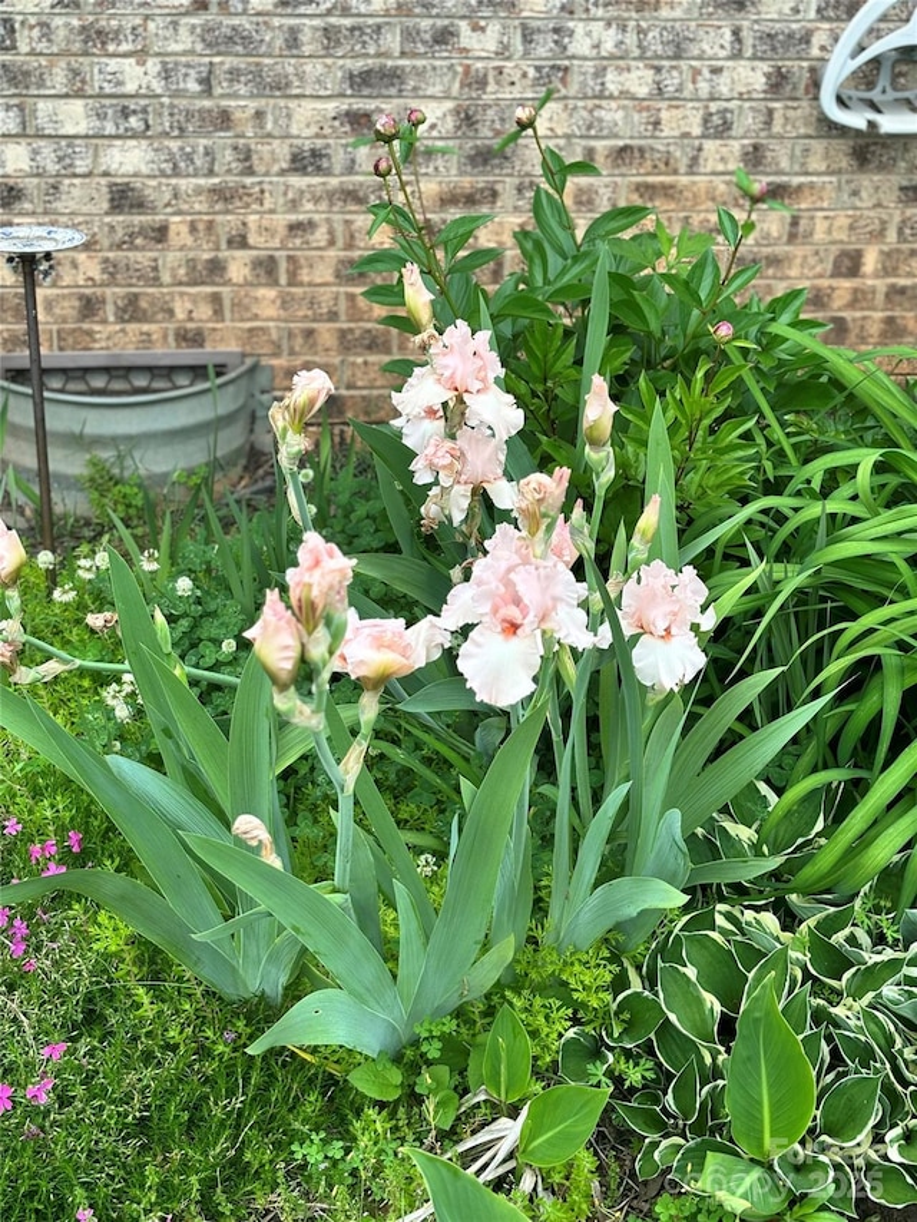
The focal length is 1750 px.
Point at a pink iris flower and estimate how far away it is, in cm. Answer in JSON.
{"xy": [515, 618], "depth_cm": 145.6}
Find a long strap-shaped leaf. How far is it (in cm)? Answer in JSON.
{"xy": [474, 870], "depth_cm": 156.0}
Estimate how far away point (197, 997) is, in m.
1.780
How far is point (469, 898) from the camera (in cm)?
157.0
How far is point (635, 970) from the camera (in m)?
1.813
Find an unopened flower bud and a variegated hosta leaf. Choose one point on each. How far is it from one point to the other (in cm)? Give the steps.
Unopened flower bud: at (277, 642), depth ≈ 130.0 cm
Variegated hosta leaf: at (688, 1003), depth ≈ 170.7 cm
Difference across the image ≈ 50.8 cm
Depth difference = 170.7 − 130.0 = 40.7 cm
Distance = √(difference across the image² + depth difference²) = √(50.8² + 40.7²) = 65.1 cm
